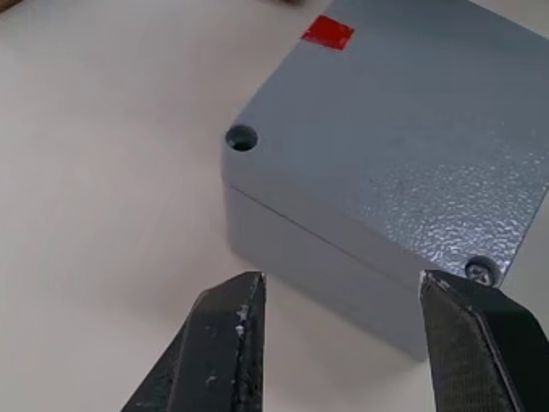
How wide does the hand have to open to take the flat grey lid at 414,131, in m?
0.071

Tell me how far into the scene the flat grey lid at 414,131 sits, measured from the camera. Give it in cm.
15.5

